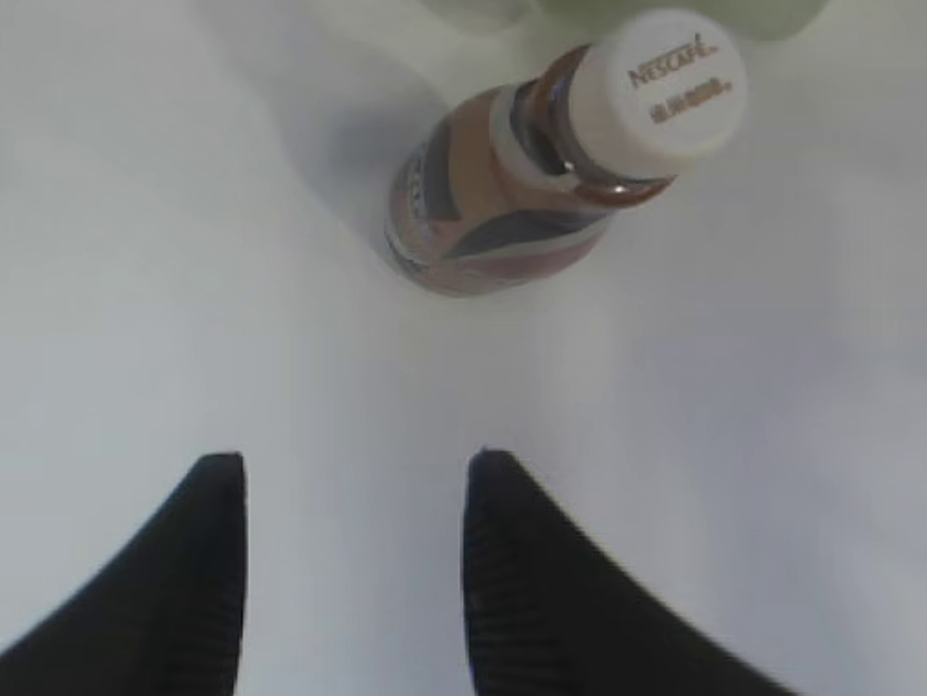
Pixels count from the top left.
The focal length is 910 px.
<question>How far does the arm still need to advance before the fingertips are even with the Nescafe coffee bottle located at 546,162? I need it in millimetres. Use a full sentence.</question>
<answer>Along the gripper's pointing direction, the Nescafe coffee bottle located at 546,162 lies ahead of the fingertips by 106 millimetres.</answer>
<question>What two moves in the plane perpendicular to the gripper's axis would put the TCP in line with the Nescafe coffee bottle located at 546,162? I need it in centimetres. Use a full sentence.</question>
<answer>The in-plane displacement from the gripper axis to the Nescafe coffee bottle located at 546,162 amounts to 4.5 centimetres right and 2.2 centimetres up.</answer>
